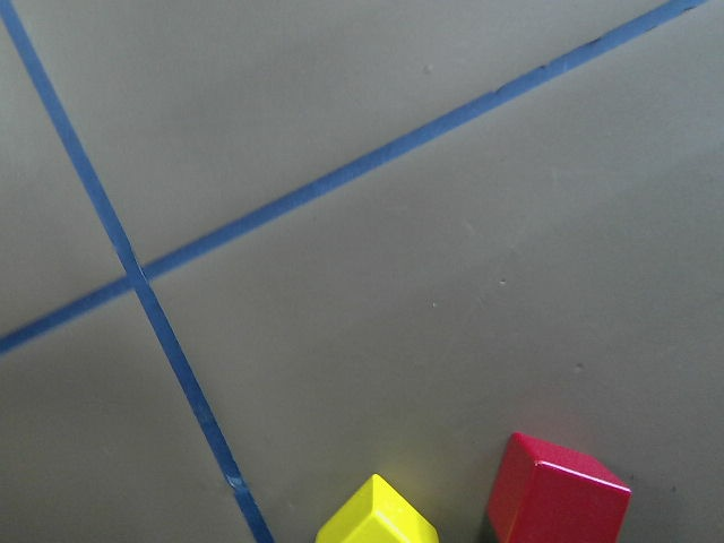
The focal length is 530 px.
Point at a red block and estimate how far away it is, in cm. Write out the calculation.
Position in the image: (554, 494)
Edges: (494, 483), (621, 523)
Apparent size = √((621 - 494)² + (523 - 483)²) = 133 px
Actual size ≈ 6.5 cm
Distance = focal length × actual size / apparent size = 530 × 6.5 / 133 = 25.9 cm
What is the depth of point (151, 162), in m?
0.309
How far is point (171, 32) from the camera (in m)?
0.309
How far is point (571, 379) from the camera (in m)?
0.300
